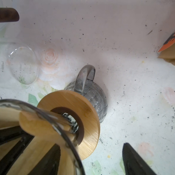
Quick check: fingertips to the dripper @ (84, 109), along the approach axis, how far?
1.6 inches.
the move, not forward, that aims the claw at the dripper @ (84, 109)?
0.3 inches to the left and 0.5 inches up to line up with the dripper @ (84, 109).
